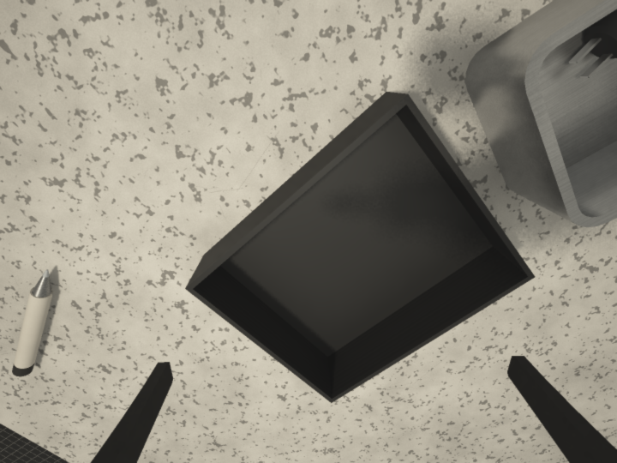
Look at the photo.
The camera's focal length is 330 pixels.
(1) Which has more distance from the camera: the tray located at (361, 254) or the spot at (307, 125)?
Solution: tray located at (361, 254)
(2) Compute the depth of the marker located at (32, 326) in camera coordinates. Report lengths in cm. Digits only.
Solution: 27.1
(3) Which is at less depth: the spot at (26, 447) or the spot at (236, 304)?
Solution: spot at (236, 304)
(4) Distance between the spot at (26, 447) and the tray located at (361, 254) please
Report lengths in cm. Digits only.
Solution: 186.5
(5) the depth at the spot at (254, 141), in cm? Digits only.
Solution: 22.7
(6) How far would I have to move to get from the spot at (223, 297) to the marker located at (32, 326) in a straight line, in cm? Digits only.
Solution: 17.2
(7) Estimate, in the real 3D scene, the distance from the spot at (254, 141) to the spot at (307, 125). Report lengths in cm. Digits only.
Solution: 3.8
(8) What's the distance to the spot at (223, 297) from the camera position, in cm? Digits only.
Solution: 24.0
